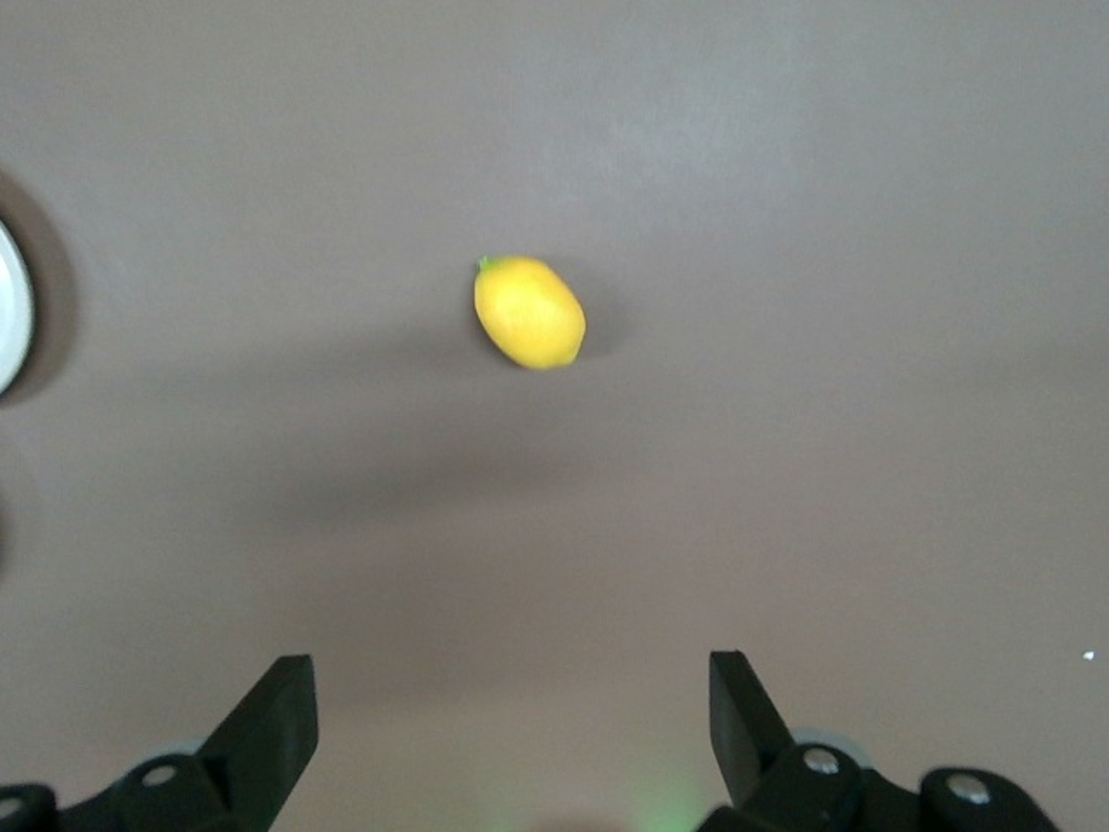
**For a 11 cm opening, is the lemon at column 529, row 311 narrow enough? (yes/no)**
Yes

